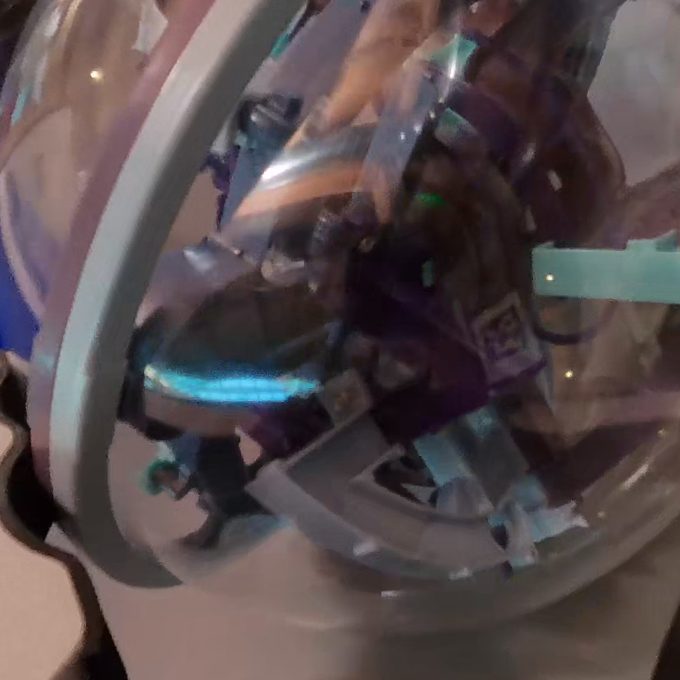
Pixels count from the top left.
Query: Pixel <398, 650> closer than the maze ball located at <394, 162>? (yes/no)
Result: No
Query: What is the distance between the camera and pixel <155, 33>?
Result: 0.088 meters
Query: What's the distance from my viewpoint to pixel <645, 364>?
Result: 0.094 meters
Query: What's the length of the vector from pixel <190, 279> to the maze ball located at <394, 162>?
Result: 0.029 meters
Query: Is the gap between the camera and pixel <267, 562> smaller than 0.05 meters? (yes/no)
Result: No
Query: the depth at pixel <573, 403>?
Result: 0.092 meters
